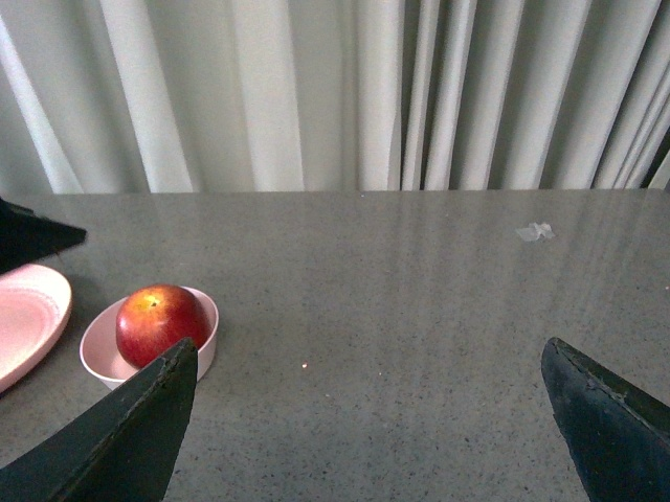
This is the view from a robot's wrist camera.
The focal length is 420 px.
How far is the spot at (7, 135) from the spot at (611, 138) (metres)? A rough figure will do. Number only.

0.96

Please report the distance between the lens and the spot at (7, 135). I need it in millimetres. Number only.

662

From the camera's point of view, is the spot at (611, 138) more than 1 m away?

no

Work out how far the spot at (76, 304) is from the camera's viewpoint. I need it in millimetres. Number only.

463

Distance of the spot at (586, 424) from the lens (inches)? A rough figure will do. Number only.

3

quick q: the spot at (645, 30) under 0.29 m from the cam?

no

